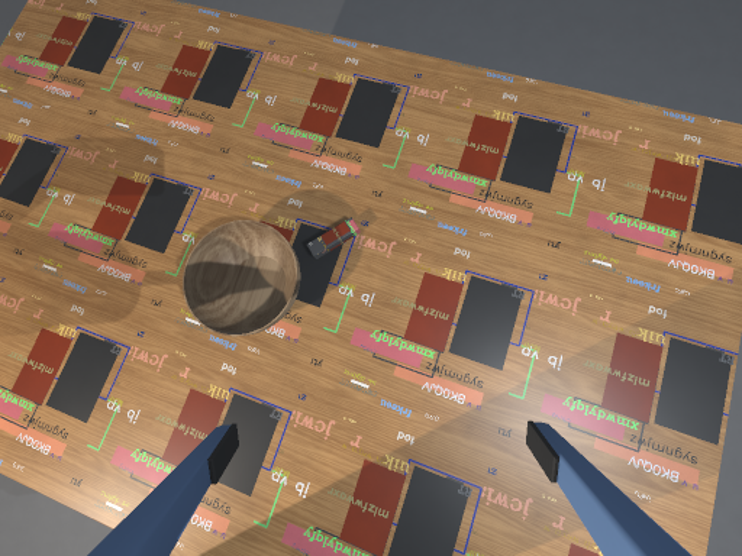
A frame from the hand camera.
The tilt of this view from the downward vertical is 11°.
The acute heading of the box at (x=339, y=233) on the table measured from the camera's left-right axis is 31°.
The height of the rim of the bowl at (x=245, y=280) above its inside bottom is 43 millimetres.
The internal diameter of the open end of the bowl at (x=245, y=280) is 111 millimetres.
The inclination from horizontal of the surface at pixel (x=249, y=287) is 0°.
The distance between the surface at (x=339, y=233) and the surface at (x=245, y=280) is 116 millimetres.
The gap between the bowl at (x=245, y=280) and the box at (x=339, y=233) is 17 millimetres.
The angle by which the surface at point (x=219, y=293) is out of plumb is 50°.
